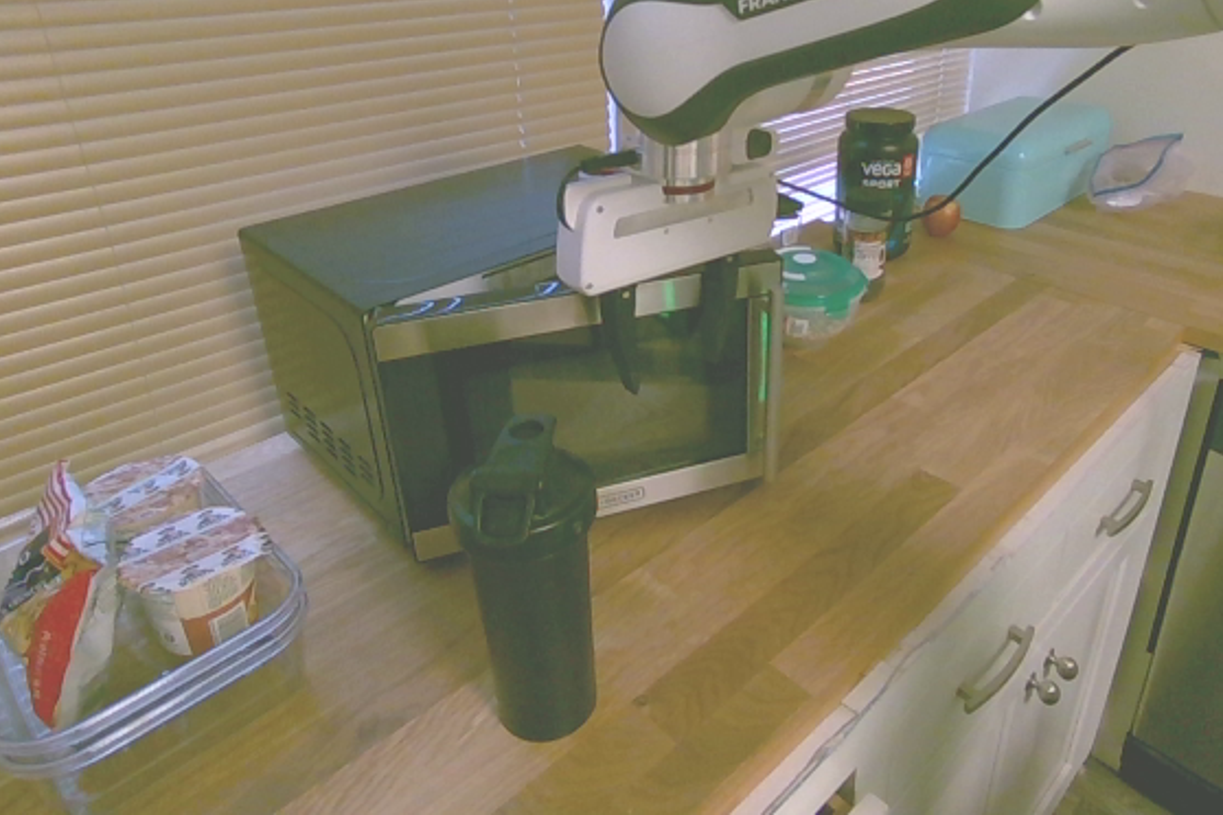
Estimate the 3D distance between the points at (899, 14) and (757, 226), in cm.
32.8
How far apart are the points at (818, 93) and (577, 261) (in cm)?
20.0
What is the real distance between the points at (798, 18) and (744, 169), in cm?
24.8
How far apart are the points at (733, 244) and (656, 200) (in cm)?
9.5
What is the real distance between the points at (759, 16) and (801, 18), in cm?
2.3
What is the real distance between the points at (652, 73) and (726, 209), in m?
0.23
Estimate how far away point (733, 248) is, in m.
0.71
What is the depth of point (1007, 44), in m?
0.42
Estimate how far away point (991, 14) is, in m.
0.39
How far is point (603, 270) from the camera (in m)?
0.62
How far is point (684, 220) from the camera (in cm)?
66.4
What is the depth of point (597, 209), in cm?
60.4
